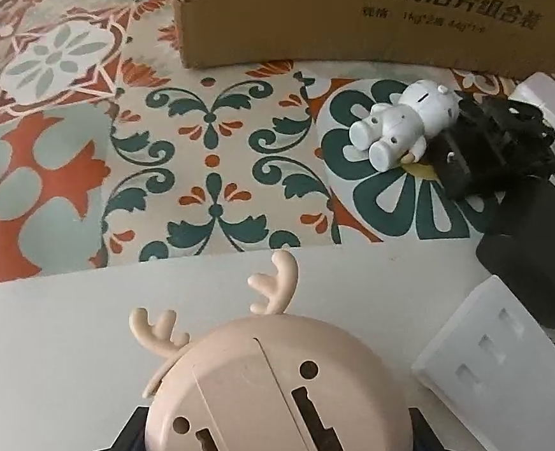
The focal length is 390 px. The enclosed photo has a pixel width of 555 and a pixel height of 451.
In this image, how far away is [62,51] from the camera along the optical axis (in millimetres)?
193

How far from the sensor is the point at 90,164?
0.508ft

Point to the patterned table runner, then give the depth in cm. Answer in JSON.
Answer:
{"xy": [58, 153], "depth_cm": 15.7}

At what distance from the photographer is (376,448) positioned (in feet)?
0.253

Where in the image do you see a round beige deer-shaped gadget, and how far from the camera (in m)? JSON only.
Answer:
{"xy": [277, 446], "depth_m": 0.078}

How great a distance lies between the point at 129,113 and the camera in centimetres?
16.9

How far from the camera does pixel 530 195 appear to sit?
0.438 ft

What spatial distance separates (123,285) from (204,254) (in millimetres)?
32

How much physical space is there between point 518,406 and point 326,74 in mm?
170

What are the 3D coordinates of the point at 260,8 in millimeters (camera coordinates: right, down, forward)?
(-7, -97, 154)

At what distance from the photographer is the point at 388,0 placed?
0.156 metres

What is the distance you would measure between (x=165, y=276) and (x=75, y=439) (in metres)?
0.067

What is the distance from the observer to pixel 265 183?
155 mm

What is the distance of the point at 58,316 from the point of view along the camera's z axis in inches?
4.92

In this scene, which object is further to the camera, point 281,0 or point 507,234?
point 281,0

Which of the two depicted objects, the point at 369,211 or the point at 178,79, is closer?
the point at 369,211

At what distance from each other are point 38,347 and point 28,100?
135 millimetres

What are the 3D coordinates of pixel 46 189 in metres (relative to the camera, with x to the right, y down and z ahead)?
(-0.098, -0.020, 0.149)

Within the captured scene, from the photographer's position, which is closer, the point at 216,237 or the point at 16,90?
the point at 216,237
